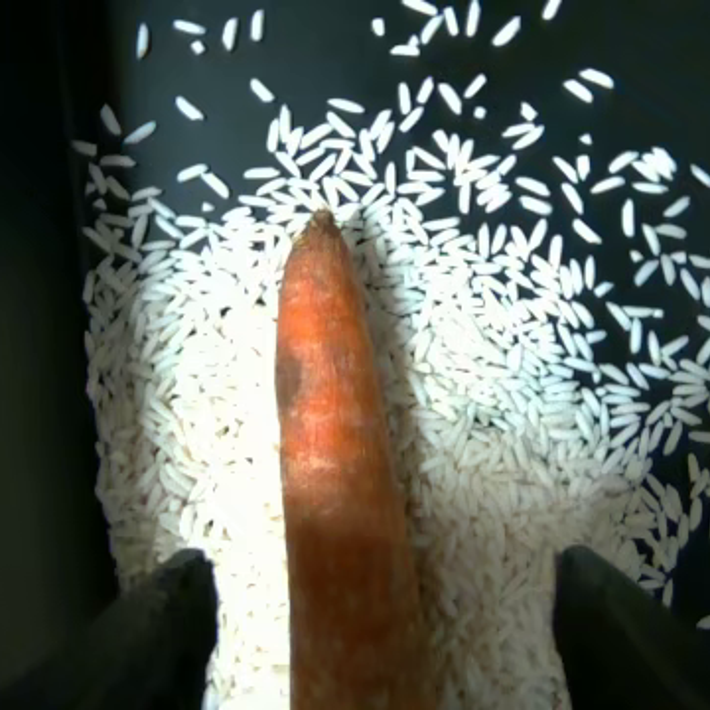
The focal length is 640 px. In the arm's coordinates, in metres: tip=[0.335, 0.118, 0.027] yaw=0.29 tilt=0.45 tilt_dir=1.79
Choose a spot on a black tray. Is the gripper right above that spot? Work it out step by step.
Black tray: pixel (0, 296)
Spot straight below the gripper: (369, 562)
Offset right in the picture ~ -0.063 m
Offset up in the picture ~ 0.043 m
Picture right, in the arm's axes = (cos(yaw), sin(yaw)) = (cos(0.29), sin(0.29)) = (0.958, 0.286)
Picture up, in the arm's axes = (-sin(yaw), cos(yaw)) = (-0.286, 0.958)
Move = offset right * picture right + offset up * picture up = -0.063 * (0.958, 0.286) + 0.043 * (-0.286, 0.958) = (-0.073, 0.023) m
New position = tip + move = (0.335, 0.118) + (-0.073, 0.023) = (0.262, 0.141) m
Distance to move = sqrt((-0.073)**2 + 0.023**2) = 0.077 m
Lined up (within 0.02 m)? 0.077 >= 0.02, so no
